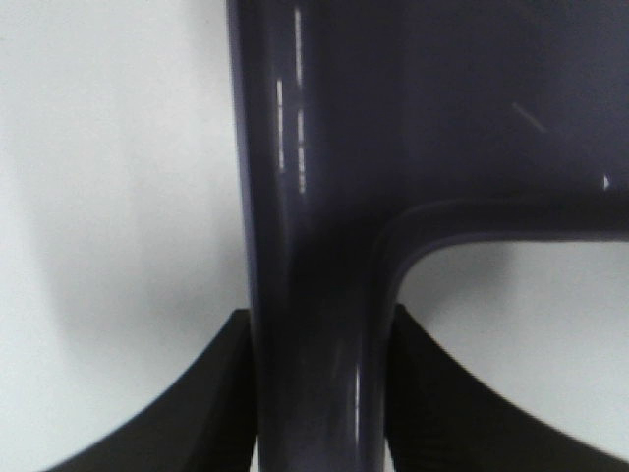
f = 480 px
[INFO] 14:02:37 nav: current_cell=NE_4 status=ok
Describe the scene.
A close-up view shows a dark, smooth, glossy object with a narrow section that widens toward the top right. Two black gripper fingers sit on either side of the narrow section at the bottom. Behind it is a plain, light grey surface with soft shadows.
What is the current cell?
NE_4
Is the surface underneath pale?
Yes, it's pale grey.
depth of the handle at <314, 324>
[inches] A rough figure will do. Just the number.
5
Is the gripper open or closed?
The gripper's fingers are apart, with the narrow part of a dark object between them.
